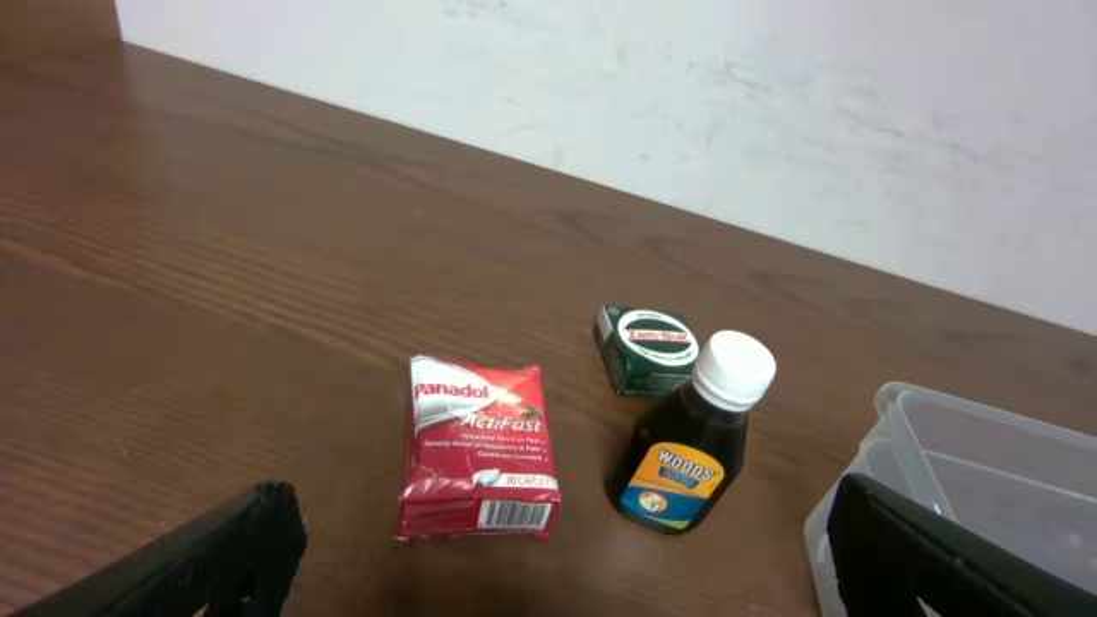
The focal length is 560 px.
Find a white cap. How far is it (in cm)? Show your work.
Location: (737, 365)
Edge pixels: (699, 354), (767, 388)
Span in pixels = √((767 − 699)² + (388 − 354)²) = 76 px
Actual span ≈ 3.0 cm
Distance = focal length × actual span ÷ span in pixels = 560 × 3.0 ÷ 76 = 22.1 cm
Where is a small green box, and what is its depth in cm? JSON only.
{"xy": [645, 340], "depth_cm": 36.1}
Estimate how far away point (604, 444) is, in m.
0.321
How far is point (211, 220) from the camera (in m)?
0.399
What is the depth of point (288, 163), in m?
0.490
